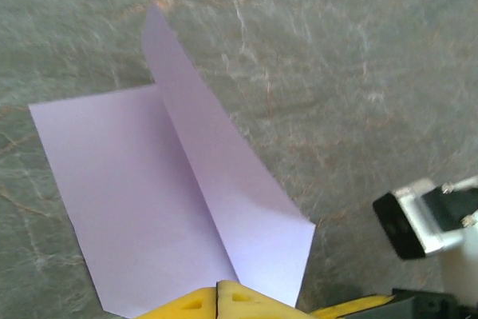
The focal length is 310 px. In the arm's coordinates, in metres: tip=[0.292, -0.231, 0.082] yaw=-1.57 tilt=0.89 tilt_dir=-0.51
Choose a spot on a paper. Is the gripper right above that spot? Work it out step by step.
Paper: at (177, 210)
Going straight down, the gripper lands at: (149, 292)
Offset right in the image ≈ 0.013 m
Offset up in the image ≈ 0.041 m
Image right, in the arm's axes = (cos(yaw), sin(yaw)) = (cos(-1.57), sin(-1.57)) = (0.001, -1.000)
Image up, in the arm's axes = (-sin(yaw), cos(yaw)) = (1.000, 0.001)
Move = offset right × image right + offset up × image up = 0.013 × (0.001, -1.000) + 0.041 × (1.000, 0.001) = (0.041, -0.013) m
Goal = tip + move = (0.292, -0.231) + (0.041, -0.013) = (0.333, -0.244) m
Distance to move = √(0.041² + (-0.013)²) = 0.043 m
Lined up (within 0.02 m)? 0.043 ≥ 0.02, so no
